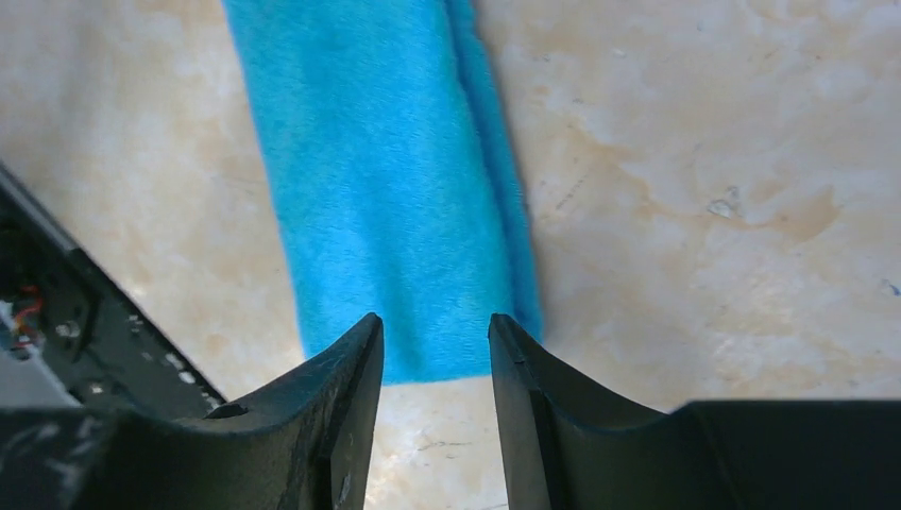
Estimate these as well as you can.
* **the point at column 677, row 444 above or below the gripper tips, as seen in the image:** Below.
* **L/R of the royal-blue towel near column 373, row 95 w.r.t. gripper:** Left.
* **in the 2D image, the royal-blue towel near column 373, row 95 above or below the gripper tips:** Above.
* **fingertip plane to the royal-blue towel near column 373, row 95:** 10.2 centimetres.
